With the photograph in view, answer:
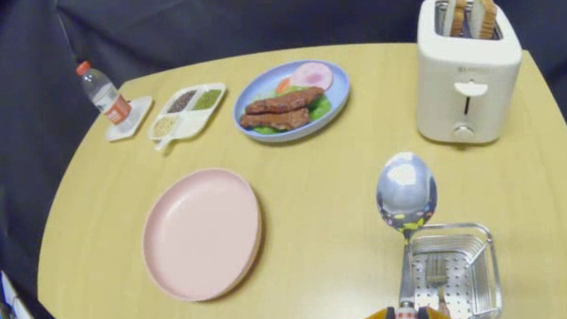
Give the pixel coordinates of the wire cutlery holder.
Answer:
(456, 272)

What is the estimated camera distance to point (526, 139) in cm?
35.6

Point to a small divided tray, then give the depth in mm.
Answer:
(188,110), 641 mm

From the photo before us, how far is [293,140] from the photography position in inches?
19.86

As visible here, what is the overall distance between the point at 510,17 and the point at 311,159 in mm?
636

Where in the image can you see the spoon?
(407, 197)

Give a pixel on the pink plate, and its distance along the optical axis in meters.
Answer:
(201, 233), 0.432 meters

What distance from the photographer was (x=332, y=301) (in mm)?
309

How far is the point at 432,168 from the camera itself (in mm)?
383

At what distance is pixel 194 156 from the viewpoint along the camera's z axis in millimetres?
561

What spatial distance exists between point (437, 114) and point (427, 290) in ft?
0.816

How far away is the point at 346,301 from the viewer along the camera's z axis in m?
0.304

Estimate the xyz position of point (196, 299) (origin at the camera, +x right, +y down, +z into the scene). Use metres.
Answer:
(-0.133, 0.192, 0.348)

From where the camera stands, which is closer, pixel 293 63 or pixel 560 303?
pixel 560 303

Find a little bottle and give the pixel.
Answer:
(103,90)

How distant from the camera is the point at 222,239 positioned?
0.412 metres

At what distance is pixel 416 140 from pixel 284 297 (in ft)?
1.029

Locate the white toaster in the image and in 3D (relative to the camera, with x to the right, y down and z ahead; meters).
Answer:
[467, 82], at (0.196, -0.106, 0.288)

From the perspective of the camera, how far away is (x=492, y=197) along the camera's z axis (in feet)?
1.048

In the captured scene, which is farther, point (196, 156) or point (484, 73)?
point (196, 156)

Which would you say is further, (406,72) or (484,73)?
(406,72)

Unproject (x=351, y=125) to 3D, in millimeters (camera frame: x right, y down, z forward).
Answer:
(109, -63, 487)

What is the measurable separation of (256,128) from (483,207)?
38.1 cm
